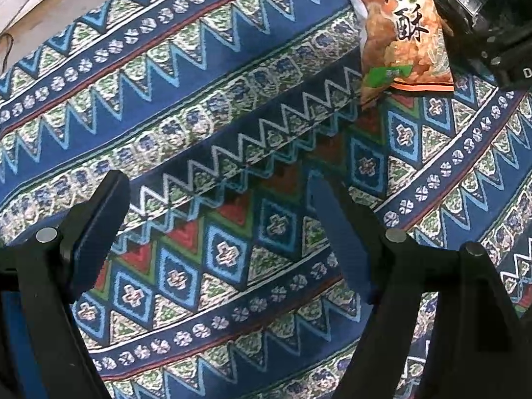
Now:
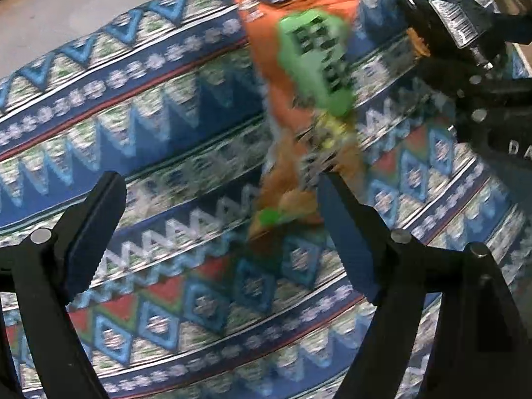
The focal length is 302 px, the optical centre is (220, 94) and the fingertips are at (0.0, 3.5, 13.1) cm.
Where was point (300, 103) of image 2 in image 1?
out of view
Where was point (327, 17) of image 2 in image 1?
out of view
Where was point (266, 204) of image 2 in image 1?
[371, 65]
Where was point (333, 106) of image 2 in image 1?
out of view
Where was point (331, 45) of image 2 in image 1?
out of view
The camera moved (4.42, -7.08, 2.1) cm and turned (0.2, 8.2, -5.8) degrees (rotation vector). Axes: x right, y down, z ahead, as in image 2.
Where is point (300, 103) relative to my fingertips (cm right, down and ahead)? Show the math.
In image 1: out of view, so can't triangulate
Depth: about 15.0 cm
Right of the camera = (x - centre x) * depth / focal length = (300 - 220) * 15.0 / 302 = 4.0 cm
Down from the camera = (y - centre y) * depth / focal length = (103 - 94) * 15.0 / 302 = 0.4 cm
Offset = (right, down, depth) - fingertips = (4.0, 0.4, 15.0) - (0.0, 3.5, 13.1) = (4.0, -3.1, 1.9) cm
Would the fingertips close on that exact spot? no
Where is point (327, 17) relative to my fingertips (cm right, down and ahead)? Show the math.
In image 1: out of view, so can't triangulate
Depth: about 15.0 cm
Right of the camera: about 5.7 cm
Down from the camera: about -4.1 cm
Offset = (right, down, depth) - fingertips = (5.7, -4.1, 15.0) - (0.0, 3.5, 13.1) = (5.7, -7.6, 1.9) cm
Would the fingertips close on that exact spot? no
